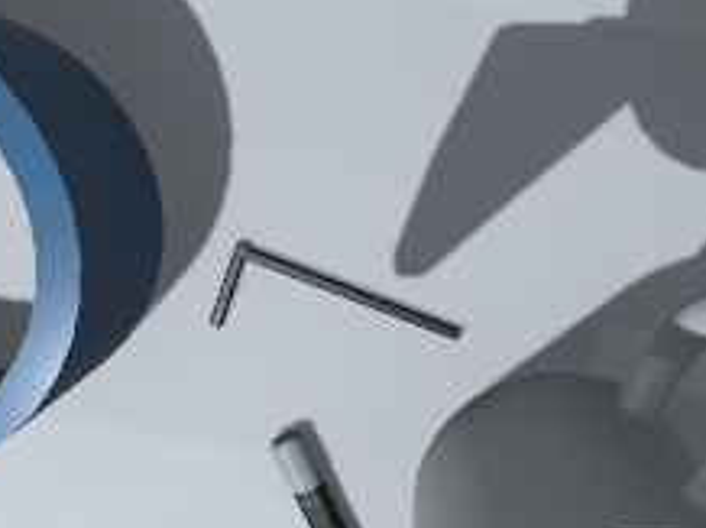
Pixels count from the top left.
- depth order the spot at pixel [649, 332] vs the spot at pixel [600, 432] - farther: spot at pixel [649, 332]
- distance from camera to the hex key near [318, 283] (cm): 18.7
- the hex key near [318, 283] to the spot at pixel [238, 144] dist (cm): 3.7
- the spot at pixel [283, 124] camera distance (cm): 18.5
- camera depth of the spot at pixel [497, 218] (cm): 18.4
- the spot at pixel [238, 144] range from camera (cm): 18.6
